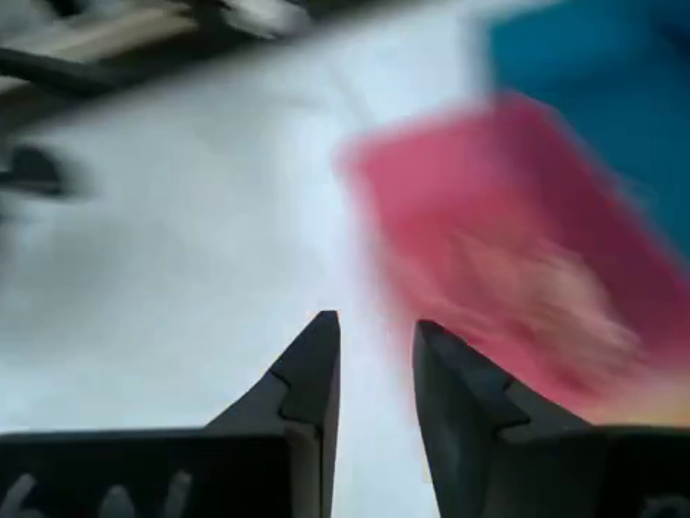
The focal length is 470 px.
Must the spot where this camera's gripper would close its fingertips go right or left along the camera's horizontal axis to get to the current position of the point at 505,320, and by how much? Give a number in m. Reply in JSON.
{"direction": "right", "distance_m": 0.095}

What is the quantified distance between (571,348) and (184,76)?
0.47 metres

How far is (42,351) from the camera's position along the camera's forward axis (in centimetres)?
34.4

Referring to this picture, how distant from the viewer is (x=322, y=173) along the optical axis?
1.343 feet

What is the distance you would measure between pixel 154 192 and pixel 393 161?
0.743 ft

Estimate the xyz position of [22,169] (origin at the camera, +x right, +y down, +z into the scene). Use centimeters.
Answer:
(-23.1, -6.4, 32.4)

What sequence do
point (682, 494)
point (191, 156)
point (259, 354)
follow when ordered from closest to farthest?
1. point (682, 494)
2. point (259, 354)
3. point (191, 156)

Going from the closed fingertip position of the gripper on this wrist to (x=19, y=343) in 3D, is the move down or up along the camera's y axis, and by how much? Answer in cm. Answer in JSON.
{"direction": "down", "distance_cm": 4.6}

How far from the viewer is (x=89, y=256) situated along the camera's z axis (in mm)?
392

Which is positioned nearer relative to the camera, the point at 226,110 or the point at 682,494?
the point at 682,494

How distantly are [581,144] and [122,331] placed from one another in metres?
0.39

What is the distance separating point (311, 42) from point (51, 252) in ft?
1.14

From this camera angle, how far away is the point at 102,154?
0.47m

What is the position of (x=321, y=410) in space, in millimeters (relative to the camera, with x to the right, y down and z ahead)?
(-3, 21, 64)

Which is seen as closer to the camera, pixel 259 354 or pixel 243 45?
pixel 259 354

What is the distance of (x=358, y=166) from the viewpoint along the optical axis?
0.34 m

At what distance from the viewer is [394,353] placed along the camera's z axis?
12.10 inches

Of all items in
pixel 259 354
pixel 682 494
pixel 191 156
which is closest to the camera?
pixel 682 494

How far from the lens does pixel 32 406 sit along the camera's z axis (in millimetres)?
318

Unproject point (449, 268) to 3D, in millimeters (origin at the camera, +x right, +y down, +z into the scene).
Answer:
(73, 7, 331)

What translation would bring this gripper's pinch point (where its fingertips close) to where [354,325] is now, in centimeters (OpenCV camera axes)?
(-0.1, 2.7, 21.4)

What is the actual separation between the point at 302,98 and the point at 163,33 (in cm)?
18.9

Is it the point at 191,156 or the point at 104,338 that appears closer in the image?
the point at 104,338

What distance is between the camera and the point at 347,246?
36.1 centimetres

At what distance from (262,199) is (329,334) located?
1.063 feet

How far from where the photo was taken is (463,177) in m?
0.37

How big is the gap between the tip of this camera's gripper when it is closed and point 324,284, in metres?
0.24
